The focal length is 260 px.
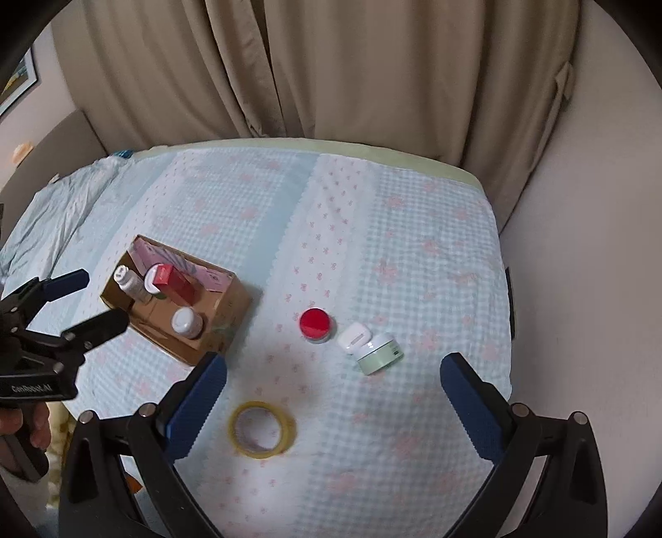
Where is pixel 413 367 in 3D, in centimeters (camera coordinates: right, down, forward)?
(13.3, 15.2, 38.7)

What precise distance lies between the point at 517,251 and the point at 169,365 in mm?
923

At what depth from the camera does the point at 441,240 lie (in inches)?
20.21

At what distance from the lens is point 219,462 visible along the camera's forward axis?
0.294 m

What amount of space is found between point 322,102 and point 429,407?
0.809m

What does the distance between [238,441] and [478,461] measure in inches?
15.43

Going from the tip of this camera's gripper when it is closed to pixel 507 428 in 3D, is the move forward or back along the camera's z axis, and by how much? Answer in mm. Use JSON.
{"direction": "back", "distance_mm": 76}

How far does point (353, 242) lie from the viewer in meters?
0.517

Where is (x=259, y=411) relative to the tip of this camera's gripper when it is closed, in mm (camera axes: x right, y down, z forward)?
(-115, 174, 214)

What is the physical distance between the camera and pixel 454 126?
0.595m

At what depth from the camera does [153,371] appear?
1.219ft

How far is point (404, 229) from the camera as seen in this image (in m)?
0.530

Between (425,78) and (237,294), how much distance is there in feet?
2.305

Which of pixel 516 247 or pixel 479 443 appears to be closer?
pixel 479 443

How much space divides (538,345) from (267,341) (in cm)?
59.2

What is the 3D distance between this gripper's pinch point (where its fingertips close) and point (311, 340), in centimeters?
29.3

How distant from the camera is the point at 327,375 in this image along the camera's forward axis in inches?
15.39

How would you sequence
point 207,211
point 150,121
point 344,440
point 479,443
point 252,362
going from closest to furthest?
point 479,443 < point 344,440 < point 252,362 < point 207,211 < point 150,121

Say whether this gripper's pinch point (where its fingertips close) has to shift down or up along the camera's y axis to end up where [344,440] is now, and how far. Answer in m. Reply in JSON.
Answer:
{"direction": "down", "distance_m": 0.214}

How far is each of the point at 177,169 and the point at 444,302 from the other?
2.841ft

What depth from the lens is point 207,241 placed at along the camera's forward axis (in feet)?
1.742

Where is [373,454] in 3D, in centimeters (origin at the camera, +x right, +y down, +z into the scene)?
(6.1, 27.2, 31.6)

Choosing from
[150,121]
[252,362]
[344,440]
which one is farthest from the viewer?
[150,121]

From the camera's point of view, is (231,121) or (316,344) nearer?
(316,344)

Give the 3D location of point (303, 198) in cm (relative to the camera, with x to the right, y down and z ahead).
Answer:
(-7.1, -18.2, 58.3)

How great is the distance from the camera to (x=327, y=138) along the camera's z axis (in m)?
0.748

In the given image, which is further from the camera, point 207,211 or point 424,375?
point 207,211
